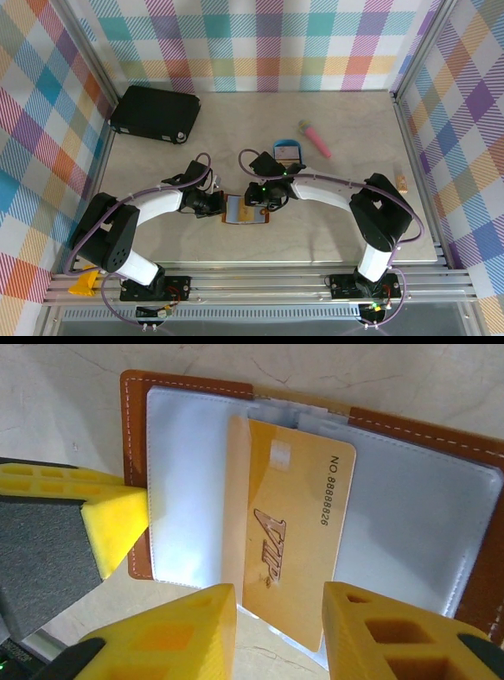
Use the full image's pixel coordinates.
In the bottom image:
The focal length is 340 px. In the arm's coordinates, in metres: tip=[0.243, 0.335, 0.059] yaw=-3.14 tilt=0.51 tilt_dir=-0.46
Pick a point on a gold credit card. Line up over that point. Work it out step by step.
Gold credit card: at (290, 533)
Where the gripper would land: (318, 553)
Gap right in the image ≈ -0.011 m
Gap up in the image ≈ 0.005 m
Image right, in the arm's axes = (cos(yaw), sin(yaw)) = (cos(-3.14), sin(-3.14)) = (-1.000, -0.002)
Image up, in the arm's axes = (-sin(yaw), cos(yaw)) = (0.002, -1.000)
Move = gap right * image right + gap up * image up = -0.011 * (-1.000, -0.002) + 0.005 * (0.002, -1.000) = (0.011, -0.005) m
New position = tip + move = (0.243, 0.335) + (0.011, -0.005) = (0.254, 0.330) m
Distance to move = sqrt(0.011^2 + (-0.005)^2) = 0.012 m
Lined up before moving (within 0.02 m)? 0.012 < 0.02, so yes
